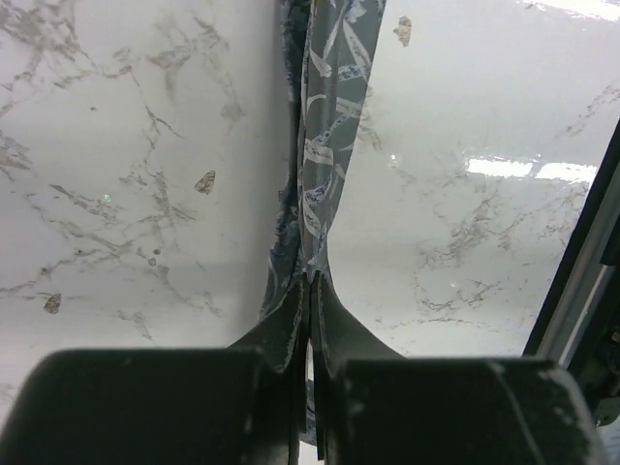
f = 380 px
[request] For alignment with the marble located at (491, 113), is a left correction of the hand required? Return a boolean.
[reply] false
[request] How far must the end effector move forward until its tips are level with the marble located at (491, 113) (cm)? No need to be exact. Digits only.
[reply] 8
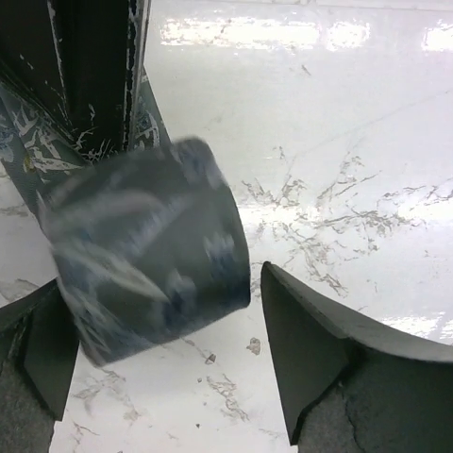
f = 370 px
[request] For alignment with the marble located at (329, 106), is a left correction of the hand required? Return a boolean.
[reply] false
[request] How far must the end effector move forward until its tips are level with the marble located at (329, 106) (cm)? No need to be exact. Digits only.
[reply] 7
